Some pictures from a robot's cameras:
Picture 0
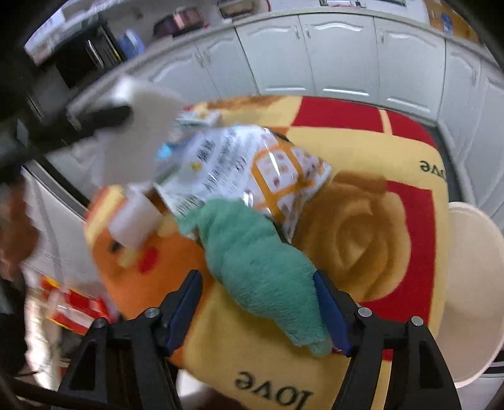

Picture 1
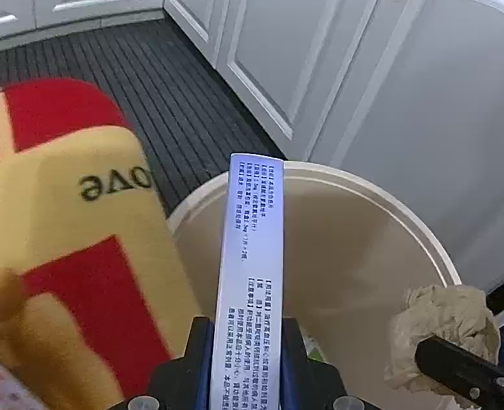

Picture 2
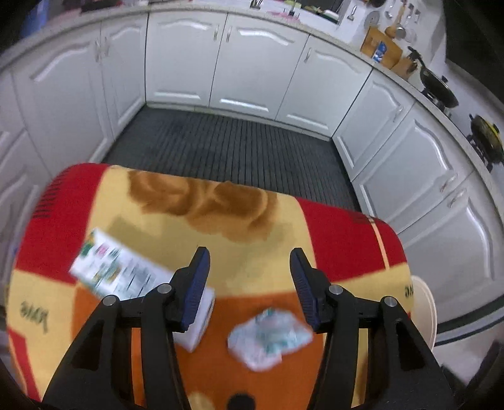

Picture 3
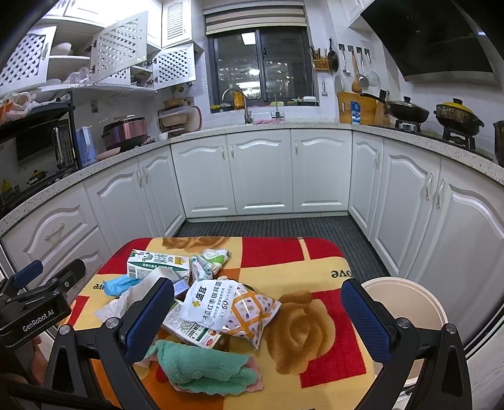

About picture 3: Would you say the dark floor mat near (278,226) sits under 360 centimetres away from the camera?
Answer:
Yes
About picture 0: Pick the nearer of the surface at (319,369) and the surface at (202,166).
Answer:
That would be the surface at (319,369).
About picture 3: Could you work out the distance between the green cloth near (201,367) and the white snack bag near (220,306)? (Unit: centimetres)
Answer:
Best guess: 10.0 centimetres.
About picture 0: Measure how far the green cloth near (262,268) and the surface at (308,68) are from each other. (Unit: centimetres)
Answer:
roughly 141.1 centimetres
